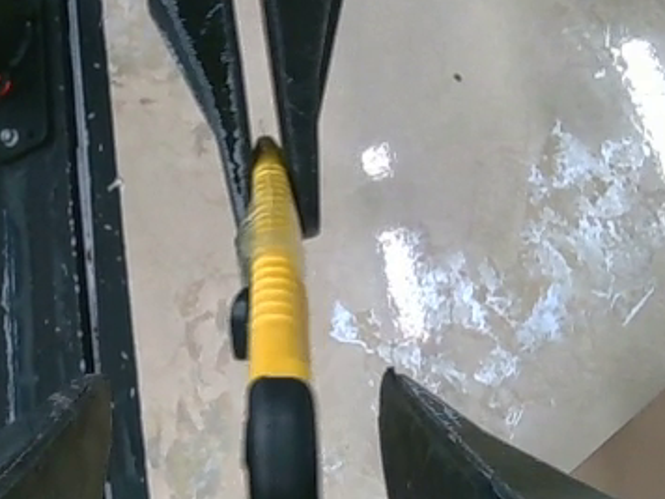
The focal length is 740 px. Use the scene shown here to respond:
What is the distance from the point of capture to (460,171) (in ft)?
1.283

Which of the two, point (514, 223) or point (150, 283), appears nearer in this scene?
point (514, 223)

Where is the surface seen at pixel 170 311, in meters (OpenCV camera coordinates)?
(-0.100, 0.038, 0.446)

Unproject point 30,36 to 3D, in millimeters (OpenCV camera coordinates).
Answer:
(-232, -164, 553)

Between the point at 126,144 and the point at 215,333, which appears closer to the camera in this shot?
the point at 215,333

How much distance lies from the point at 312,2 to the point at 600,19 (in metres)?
0.266

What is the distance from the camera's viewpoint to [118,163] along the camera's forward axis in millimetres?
498

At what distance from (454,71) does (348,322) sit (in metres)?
0.145

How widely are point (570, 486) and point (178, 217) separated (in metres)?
0.395

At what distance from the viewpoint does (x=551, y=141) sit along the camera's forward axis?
0.375 meters

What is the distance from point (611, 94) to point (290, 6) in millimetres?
254

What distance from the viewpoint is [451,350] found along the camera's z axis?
0.368 m

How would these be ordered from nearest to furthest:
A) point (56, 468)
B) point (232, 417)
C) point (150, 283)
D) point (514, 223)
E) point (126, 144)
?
point (56, 468)
point (514, 223)
point (232, 417)
point (150, 283)
point (126, 144)

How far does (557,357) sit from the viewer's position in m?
0.346

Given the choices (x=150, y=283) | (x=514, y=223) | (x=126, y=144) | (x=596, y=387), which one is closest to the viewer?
(x=596, y=387)

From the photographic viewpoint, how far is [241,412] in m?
0.407

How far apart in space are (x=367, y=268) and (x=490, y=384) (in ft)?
0.292

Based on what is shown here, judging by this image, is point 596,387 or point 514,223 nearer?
point 596,387

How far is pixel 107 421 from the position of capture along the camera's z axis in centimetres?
13.7

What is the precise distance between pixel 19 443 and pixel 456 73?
349 mm

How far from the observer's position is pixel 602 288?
347 millimetres

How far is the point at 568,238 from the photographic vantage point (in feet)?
1.178

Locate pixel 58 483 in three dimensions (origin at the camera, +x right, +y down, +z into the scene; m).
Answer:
(-0.039, 0.034, 0.101)
